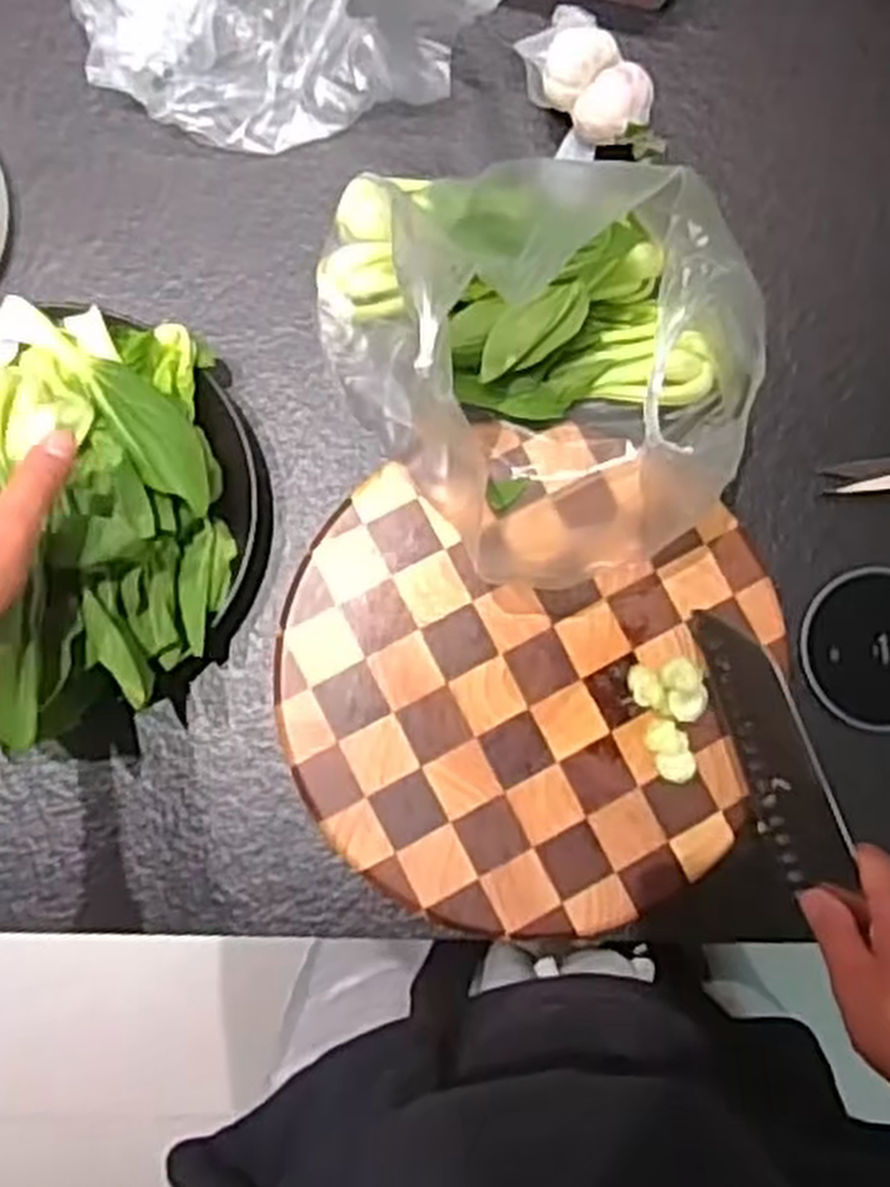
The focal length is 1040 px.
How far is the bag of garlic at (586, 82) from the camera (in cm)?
71.3
